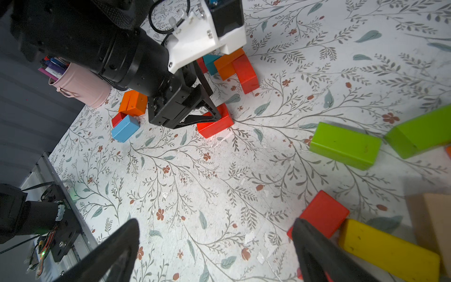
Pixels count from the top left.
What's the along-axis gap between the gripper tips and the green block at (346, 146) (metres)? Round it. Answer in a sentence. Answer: The gripper's remaining advance to be level with the green block at (346, 146) is 0.09m.
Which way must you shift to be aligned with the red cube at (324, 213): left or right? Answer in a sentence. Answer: To line up with the red cube at (324, 213), the gripper must shift right.
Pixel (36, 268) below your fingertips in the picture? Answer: Yes.
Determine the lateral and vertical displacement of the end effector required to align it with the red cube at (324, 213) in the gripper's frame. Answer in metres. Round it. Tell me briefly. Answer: Go 0.11m to the right and 0.05m down.
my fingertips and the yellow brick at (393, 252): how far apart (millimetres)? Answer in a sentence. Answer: From the end effector fingertips to the yellow brick at (393, 252) it is 161mm.
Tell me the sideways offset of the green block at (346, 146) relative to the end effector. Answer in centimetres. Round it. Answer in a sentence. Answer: Relative to the jaws, the side-to-side position of the green block at (346, 146) is 14cm to the right.
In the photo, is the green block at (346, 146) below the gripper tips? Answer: No.
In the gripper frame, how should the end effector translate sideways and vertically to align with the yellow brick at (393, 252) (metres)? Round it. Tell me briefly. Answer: Go 0.15m to the right and 0.05m down.
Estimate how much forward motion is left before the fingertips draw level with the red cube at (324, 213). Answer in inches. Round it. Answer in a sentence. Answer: Depth-wise, along the approach, the red cube at (324, 213) lies in front of the fingers by 2in.
